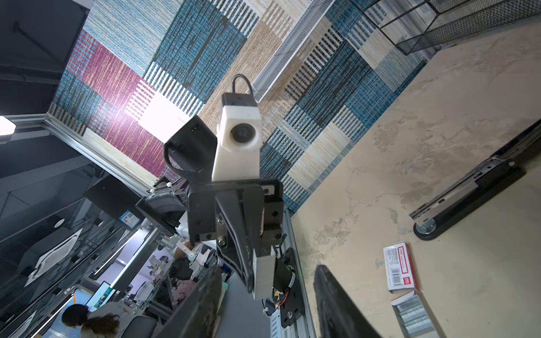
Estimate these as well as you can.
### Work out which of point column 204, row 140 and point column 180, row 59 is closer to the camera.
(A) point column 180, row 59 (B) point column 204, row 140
B

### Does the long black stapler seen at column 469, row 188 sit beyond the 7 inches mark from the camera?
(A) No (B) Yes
B

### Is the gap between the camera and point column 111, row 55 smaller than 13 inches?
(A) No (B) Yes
A

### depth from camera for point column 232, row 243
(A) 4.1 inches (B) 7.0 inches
B

